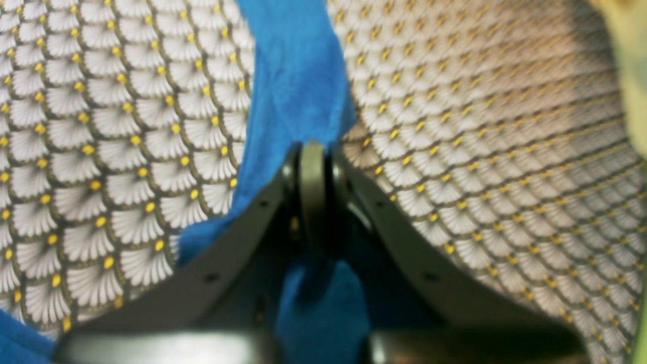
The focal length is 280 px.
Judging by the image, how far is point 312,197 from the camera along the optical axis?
0.094 metres

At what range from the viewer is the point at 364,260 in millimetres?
84

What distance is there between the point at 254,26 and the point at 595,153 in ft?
1.122

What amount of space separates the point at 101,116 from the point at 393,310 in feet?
0.726

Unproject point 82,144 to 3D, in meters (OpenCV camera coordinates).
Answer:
(-0.159, -0.025, 0.180)

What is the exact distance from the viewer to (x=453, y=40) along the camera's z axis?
27.7 centimetres

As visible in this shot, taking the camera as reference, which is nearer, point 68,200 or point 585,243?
point 68,200

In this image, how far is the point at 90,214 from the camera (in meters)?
0.169

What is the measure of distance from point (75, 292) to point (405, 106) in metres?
0.263

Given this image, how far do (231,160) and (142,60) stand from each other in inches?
4.04

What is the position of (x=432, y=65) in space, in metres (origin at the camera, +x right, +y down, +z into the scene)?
(0.103, -0.111, 0.262)

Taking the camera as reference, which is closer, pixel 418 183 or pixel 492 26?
pixel 418 183

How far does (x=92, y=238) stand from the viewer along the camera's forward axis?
6.53 inches

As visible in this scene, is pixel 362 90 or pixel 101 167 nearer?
pixel 101 167

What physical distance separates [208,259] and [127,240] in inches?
5.61

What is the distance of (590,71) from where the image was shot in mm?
307

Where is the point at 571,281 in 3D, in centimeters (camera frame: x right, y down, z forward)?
(19.9, 8.0, 22.0)

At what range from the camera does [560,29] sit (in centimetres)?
31.7

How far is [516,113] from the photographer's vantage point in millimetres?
264

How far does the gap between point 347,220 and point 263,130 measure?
13.5 centimetres

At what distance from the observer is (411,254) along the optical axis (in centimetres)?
6.4

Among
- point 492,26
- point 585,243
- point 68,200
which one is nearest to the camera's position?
point 68,200

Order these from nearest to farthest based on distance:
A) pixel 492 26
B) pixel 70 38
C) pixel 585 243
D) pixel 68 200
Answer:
pixel 68 200
pixel 70 38
pixel 585 243
pixel 492 26
